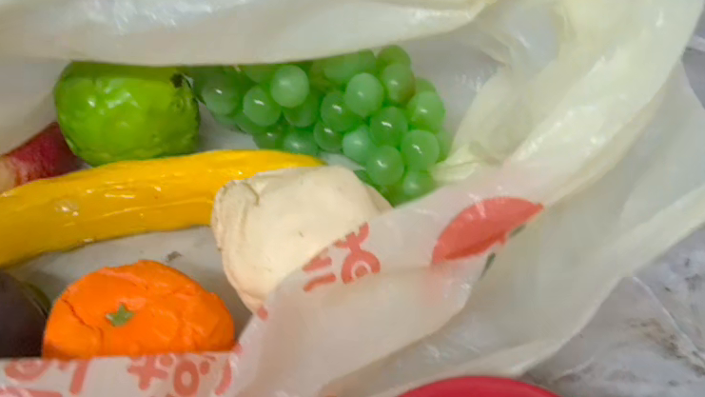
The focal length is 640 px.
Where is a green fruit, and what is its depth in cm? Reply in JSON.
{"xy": [126, 112], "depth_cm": 30.4}
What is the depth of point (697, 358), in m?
0.256
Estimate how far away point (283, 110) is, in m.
0.309
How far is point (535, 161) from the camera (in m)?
0.211
